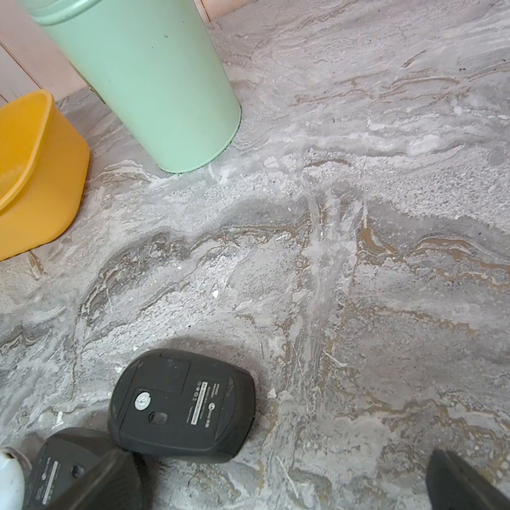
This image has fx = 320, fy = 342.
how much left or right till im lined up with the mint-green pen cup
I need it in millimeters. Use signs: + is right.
-109
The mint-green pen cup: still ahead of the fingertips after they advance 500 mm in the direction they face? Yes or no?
no
